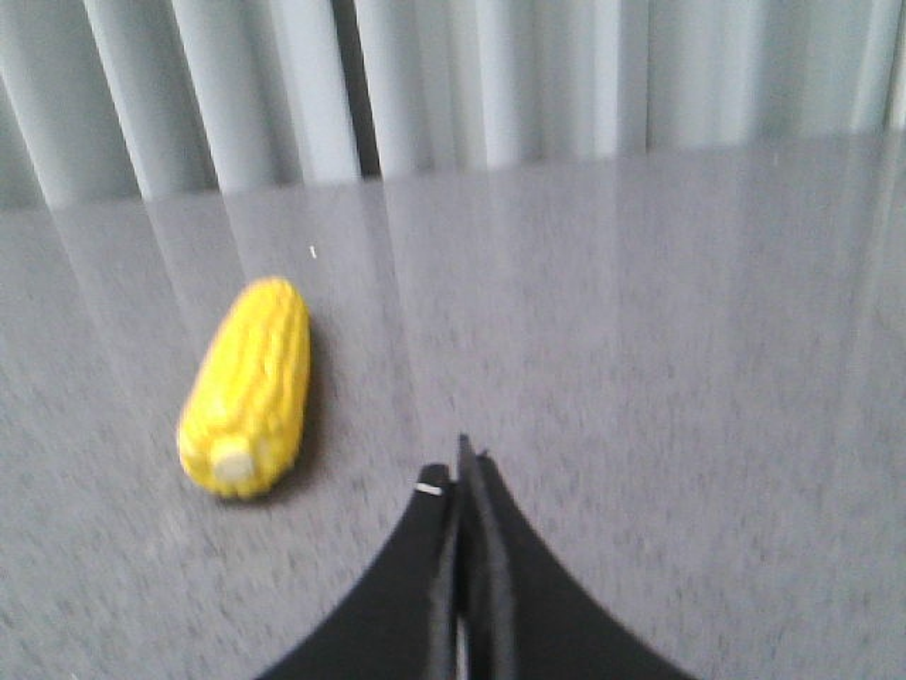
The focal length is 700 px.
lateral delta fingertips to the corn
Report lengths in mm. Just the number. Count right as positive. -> -88
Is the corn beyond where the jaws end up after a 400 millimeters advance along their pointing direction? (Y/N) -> N
